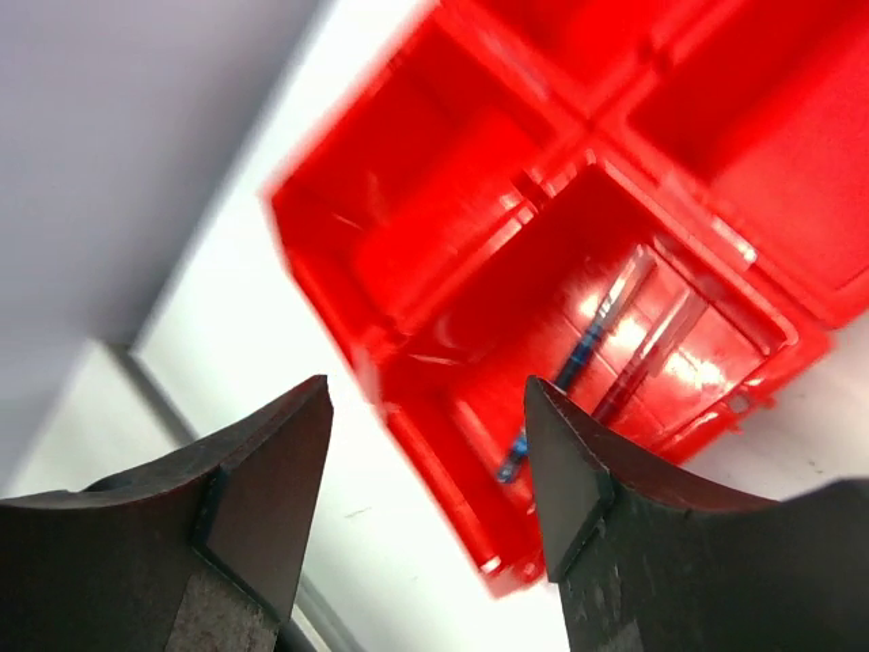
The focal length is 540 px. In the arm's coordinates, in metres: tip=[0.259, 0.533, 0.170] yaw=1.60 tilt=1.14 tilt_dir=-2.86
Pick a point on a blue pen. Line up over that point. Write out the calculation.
Blue pen: at (577, 357)
Where the gripper would land: (575, 411)
Gap right in the picture ≈ 0.005 m
Gap up in the picture ≈ 0.027 m
Picture right, in the arm's axes = (cos(yaw), sin(yaw)) = (cos(1.60), sin(1.60)) = (-0.029, 1.000)
Picture up, in the arm's axes = (-sin(yaw), cos(yaw)) = (-1.000, -0.029)
Move = gap right × picture right + gap up × picture up = 0.005 × (-0.029, 1.000) + 0.027 × (-1.000, -0.029) = (-0.027, 0.004) m
Target = tip + move = (0.259, 0.533) + (-0.027, 0.004) = (0.232, 0.537) m
Length of the move = √((-0.027)² + 0.004²) = 0.027 m
Lined up before moving (within 0.02 m)? 0.027 ≥ 0.02, so no
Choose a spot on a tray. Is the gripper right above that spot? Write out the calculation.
Tray: at (409, 230)
Where the gripper would land: (575, 411)
Gap right in the picture ≈ -0.100 m
Gap up in the picture ≈ 0.116 m
Picture right, in the arm's axes = (cos(yaw), sin(yaw)) = (cos(1.60), sin(1.60)) = (-0.029, 1.000)
Picture up, in the arm's axes = (-sin(yaw), cos(yaw)) = (-1.000, -0.029)
Move = gap right × picture right + gap up × picture up = -0.100 × (-0.029, 1.000) + 0.116 × (-1.000, -0.029) = (-0.113, -0.103) m
Target = tip + move = (0.259, 0.533) + (-0.113, -0.103) = (0.146, 0.430) m
Length of the move = √((-0.113)² + (-0.103)²) = 0.153 m
Lined up (within 0.02 m)? 0.153 ≥ 0.02, so no
